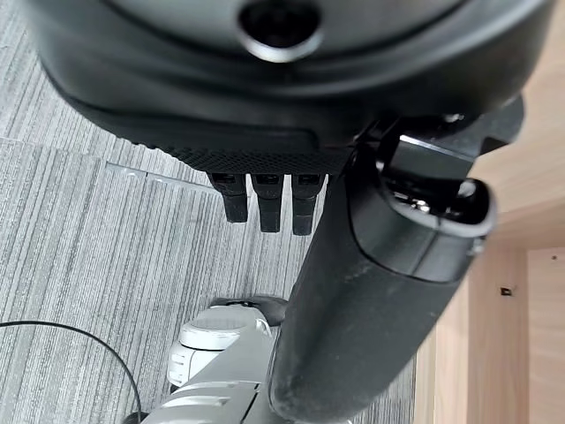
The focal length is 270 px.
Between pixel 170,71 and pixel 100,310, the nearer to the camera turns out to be pixel 170,71.
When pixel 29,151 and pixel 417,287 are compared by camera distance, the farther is pixel 29,151.
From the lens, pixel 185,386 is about eighteen centimetres away.
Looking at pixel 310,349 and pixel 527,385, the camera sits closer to pixel 310,349.
